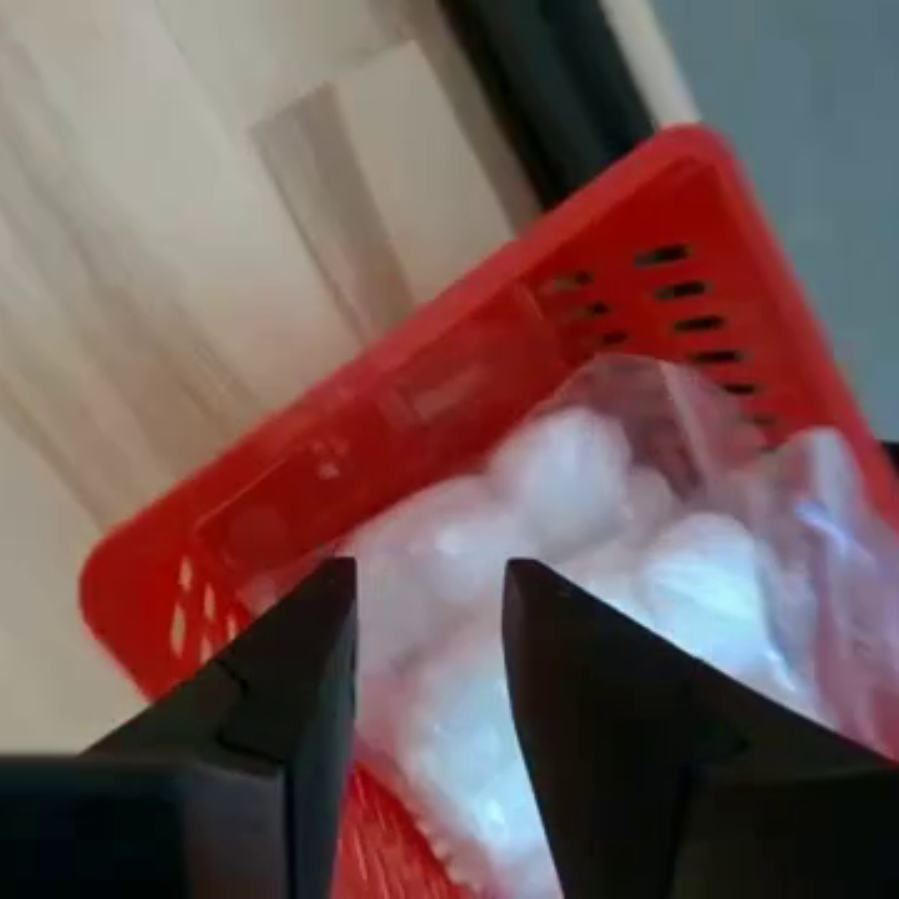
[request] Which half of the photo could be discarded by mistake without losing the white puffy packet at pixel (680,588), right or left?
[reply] Left
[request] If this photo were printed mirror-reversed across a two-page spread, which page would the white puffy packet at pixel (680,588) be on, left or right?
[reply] Left
